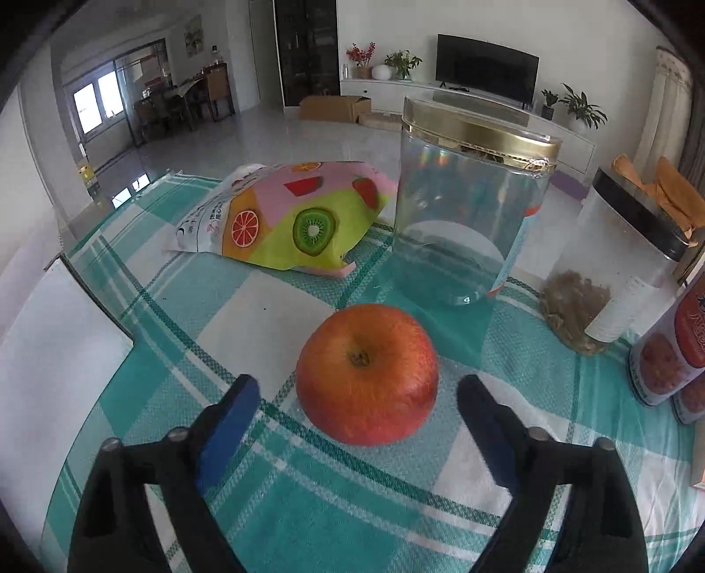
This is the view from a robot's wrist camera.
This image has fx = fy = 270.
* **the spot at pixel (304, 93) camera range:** 2291 millimetres
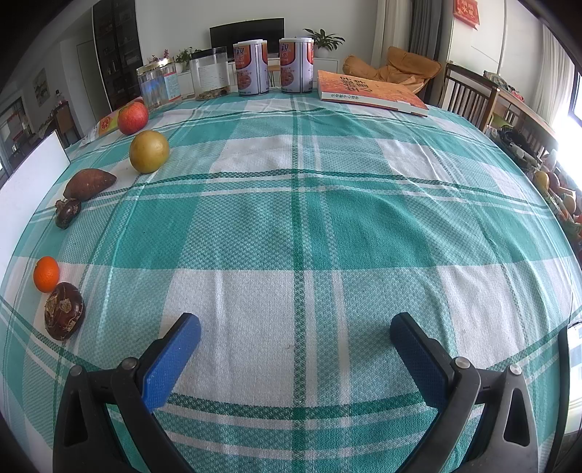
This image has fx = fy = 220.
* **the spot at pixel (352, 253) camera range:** 137 millimetres
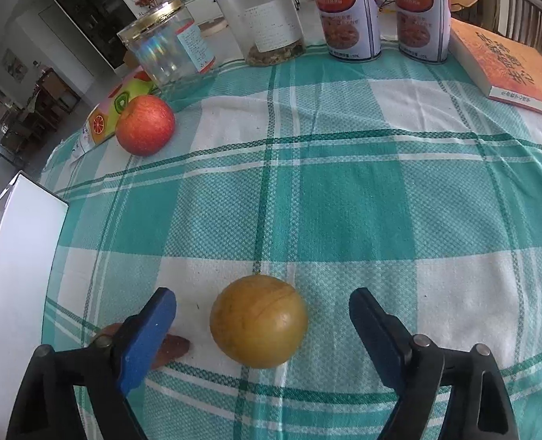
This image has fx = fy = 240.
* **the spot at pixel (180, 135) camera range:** 234 millimetres
